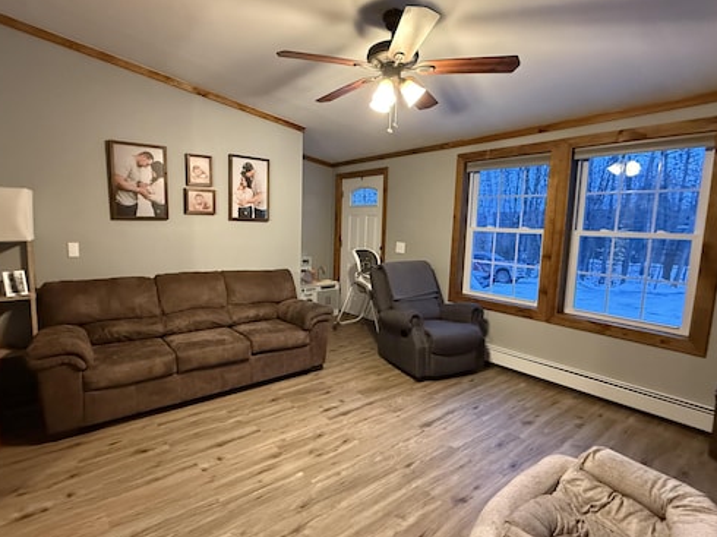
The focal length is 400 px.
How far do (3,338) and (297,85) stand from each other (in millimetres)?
3021

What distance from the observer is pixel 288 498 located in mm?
2026

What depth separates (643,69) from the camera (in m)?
2.58

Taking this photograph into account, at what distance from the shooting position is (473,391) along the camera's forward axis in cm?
348

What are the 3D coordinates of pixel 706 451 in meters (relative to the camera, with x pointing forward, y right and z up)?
(2.73, 2.19, -1.16)

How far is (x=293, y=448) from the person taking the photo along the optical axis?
8.05 feet

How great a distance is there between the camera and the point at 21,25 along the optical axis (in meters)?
2.70

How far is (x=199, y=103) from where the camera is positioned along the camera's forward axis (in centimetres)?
364

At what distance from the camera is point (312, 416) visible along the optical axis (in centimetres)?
286

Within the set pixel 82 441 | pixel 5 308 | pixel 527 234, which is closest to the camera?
pixel 82 441

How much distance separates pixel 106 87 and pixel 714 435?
195 inches

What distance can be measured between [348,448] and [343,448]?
36mm

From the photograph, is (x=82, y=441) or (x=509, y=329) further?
(x=509, y=329)

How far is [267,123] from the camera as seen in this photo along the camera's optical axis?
163 inches

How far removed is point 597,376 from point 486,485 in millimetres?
1741

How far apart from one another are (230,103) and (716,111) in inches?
149

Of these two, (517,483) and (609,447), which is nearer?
(517,483)

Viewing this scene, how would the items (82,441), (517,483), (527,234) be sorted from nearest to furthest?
1. (517,483)
2. (82,441)
3. (527,234)

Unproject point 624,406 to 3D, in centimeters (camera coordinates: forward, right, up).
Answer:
(330, 206, -107)

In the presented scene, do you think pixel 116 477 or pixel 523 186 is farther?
pixel 523 186

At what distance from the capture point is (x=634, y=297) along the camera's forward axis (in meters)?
3.39

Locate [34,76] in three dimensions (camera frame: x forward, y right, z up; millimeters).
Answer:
(2814, -2438, 1440)

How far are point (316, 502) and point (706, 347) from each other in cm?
282
